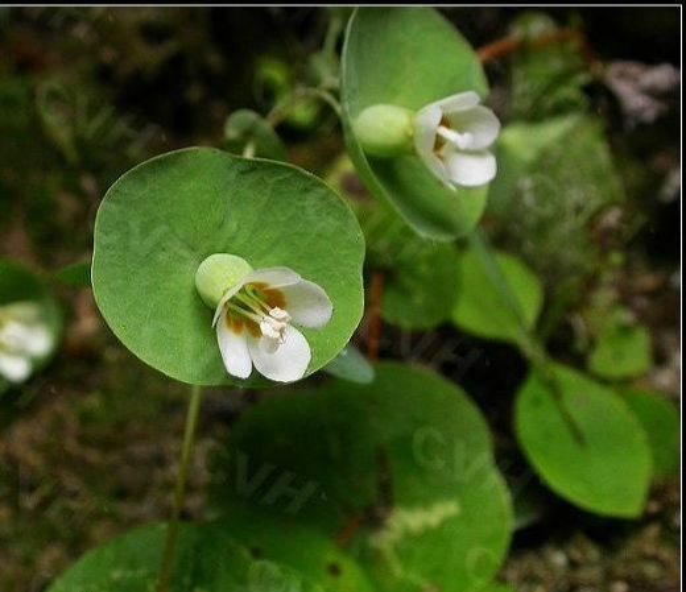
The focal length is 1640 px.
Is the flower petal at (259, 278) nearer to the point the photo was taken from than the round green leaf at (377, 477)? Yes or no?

yes

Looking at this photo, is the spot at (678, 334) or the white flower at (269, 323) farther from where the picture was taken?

the spot at (678, 334)

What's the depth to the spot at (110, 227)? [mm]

203 millimeters

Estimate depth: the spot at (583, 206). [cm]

29.9 centimeters

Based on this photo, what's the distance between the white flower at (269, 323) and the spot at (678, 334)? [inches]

4.9 inches

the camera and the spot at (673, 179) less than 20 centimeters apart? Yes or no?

no

